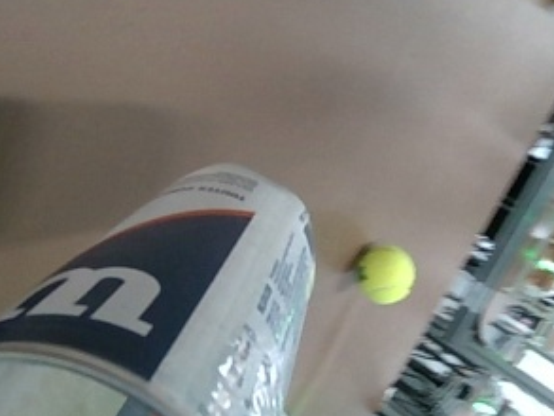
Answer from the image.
What's the z-distance of pixel <348, 95> from the camera? -> 598 mm
Compared with pixel <522, 87>, is pixel <87, 346> closer to the camera? (Y/N) -> Y
depth of pixel <382, 375> -> 1342 mm
Compute the depth difference, pixel <409, 277> minus pixel <390, 118>. -> 148 mm
Please tell me the depth of pixel <435, 214> as seen from the camera. -> 1041 mm
Estimate how far pixel <409, 277> lies from pixel <382, 375> in the physical scene. -> 546 mm
